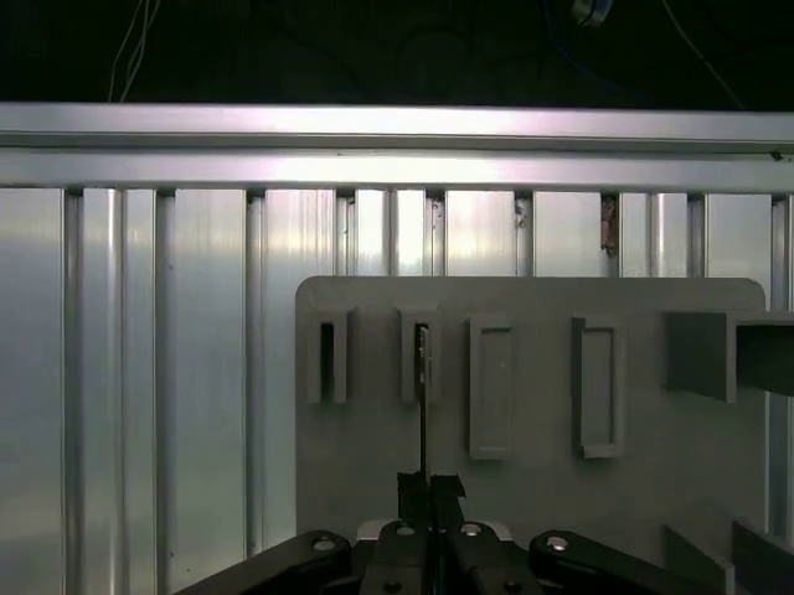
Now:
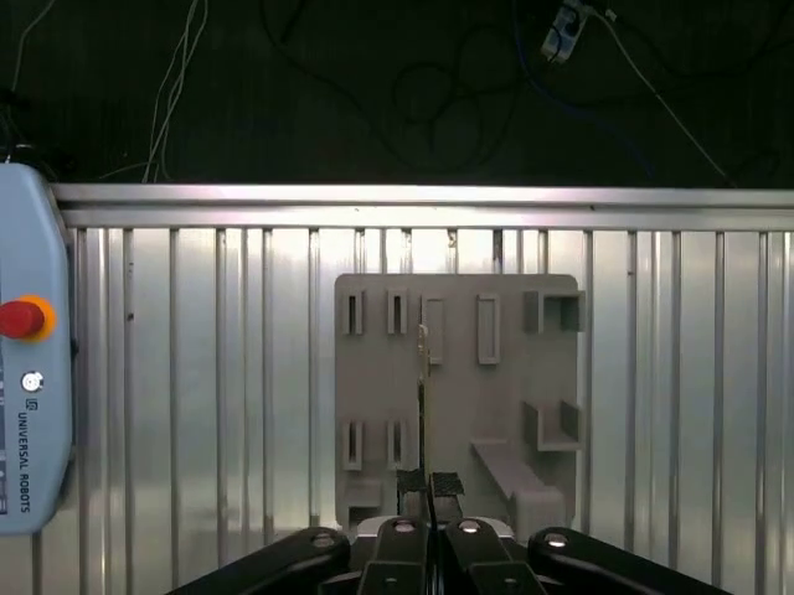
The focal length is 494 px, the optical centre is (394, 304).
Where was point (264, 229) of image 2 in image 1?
[161, 191]
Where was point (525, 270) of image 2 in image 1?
[662, 271]
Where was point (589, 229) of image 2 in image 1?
[781, 194]
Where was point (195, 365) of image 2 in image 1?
[24, 454]
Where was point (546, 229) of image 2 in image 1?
[701, 193]
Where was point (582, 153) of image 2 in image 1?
hidden
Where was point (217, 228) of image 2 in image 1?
[69, 189]
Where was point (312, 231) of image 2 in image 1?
[252, 194]
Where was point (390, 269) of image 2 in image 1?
[403, 268]
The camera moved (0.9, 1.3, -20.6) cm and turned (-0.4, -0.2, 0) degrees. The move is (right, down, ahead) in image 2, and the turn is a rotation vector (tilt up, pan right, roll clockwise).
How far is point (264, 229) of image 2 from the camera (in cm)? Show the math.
Match in image 1: (161, 191)
Lens distortion: small
Without the rotation = (161, 191) rotated by (0.4, 0.2, 0) degrees = (163, 188)
Shift in x = 163 − 264 = -101 px
Pixels from centre = 163 − 394 = -231 px
Depth = (focal length × move right − pixels from centre × move ahead) / shift = (494 × 0.9 − (-231) × (-20.6)) / (-101) = (444.6 − 4758.6) / (-101) = -4314 / (-101) = 42.7 cm
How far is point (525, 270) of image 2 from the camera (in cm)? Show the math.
Match in image 1: (662, 271)
Lens distortion: small
Without the rotation = (662, 271) rotated by (0.4, 0.2, 0) degrees = (664, 267)
Shift in x = 664 − 525 = 139 px
Pixels from centre = 664 − 394 = 270 px
Depth = (focal length × move right − pixels from centre × move ahead) / shift = (494 × 0.9 − 270 × (-20.6)) / 139 = (444.6 − (-5562)) / 139 = 6006.6 / 139 = 43.2 cm
